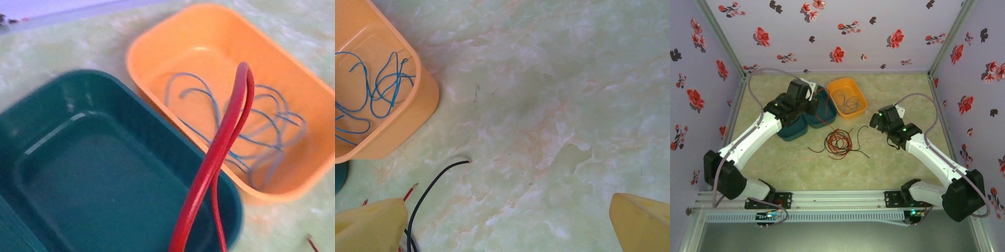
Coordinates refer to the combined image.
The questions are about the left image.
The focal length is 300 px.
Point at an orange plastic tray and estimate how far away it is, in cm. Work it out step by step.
Pixel: (327, 116)
Edges: (166, 19), (320, 178)
Size in the image = √((320 − 166)² + (178 − 19)²) = 221 px
Physical size ≈ 24.6 cm
Depth = focal length × physical size ÷ size in the image = 300 × 24.6 ÷ 221 = 33.4 cm
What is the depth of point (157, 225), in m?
0.322
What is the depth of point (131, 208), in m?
0.328
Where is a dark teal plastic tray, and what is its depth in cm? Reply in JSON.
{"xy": [7, 132], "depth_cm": 29.9}
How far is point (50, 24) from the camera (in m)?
0.431
